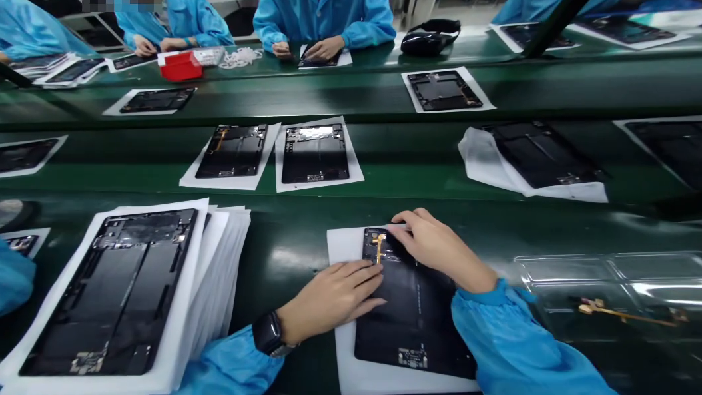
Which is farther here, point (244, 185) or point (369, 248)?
point (244, 185)

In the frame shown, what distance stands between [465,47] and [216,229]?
1.084 metres

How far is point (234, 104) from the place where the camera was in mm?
621

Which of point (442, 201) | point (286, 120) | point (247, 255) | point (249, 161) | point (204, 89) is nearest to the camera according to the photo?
point (247, 255)

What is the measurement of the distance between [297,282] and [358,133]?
1.494 feet

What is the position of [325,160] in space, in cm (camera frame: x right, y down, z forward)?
(-6.2, -11.8, 48.4)

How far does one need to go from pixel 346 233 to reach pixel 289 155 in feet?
0.960

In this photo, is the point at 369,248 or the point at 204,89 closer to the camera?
the point at 369,248

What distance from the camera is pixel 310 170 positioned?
0.470m

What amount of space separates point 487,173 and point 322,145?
369mm

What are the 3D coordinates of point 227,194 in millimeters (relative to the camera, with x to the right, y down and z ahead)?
(-284, -9, 447)

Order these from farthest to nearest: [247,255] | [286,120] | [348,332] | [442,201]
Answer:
[286,120]
[442,201]
[247,255]
[348,332]

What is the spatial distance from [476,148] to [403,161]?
6.55 inches

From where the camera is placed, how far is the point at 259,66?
74.4cm

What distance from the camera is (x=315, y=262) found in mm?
368

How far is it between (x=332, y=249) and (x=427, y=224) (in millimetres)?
173

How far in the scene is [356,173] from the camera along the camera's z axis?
1.512ft

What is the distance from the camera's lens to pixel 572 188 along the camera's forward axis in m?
0.431

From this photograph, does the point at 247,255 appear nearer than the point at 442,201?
Yes

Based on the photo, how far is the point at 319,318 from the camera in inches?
10.58

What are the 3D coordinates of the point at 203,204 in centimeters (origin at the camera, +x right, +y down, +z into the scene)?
(-22.9, 1.5, 30.1)

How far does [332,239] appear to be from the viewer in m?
0.384

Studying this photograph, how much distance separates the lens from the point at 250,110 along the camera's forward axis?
0.598 metres
